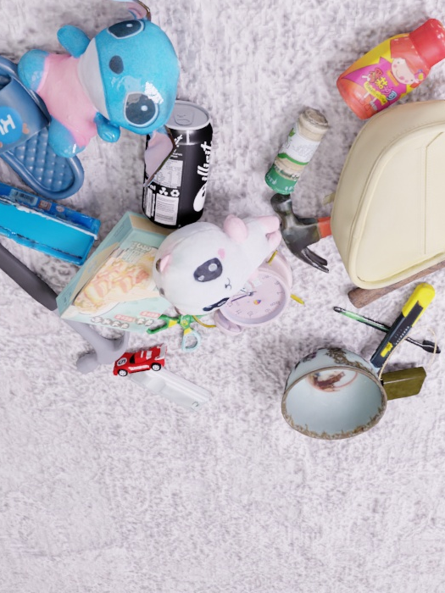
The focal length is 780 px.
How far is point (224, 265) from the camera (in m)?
0.95
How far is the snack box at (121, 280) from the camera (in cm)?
108.1
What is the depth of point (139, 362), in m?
1.21
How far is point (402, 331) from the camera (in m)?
1.16
